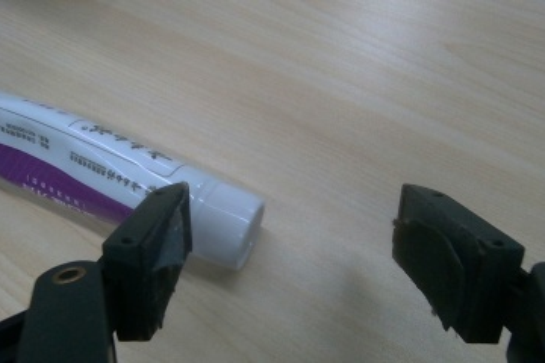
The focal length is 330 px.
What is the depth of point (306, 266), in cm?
12.8
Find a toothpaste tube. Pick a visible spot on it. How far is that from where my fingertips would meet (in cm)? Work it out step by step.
Where the fingertips would meet: pixel (288, 200), depth ≈ 11.2 cm
Toothpaste tube: pixel (46, 148), depth ≈ 12.1 cm
Ahead = object depth - fingertip depth = 12.1 - 11.2 = 0.9 cm
Right of the fingertips ≈ -8.9 cm
Down from the fingertips ≈ -1.9 cm
Total distance = √(ahead² + right² + down²) = √(0.9² + (-8.9)² + (-1.9)²) = 9.1 cm
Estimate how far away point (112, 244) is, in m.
0.062
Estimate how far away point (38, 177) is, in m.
0.126
